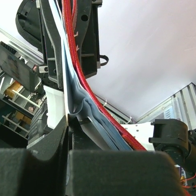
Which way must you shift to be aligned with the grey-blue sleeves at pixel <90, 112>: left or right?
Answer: Right, judging by the image.
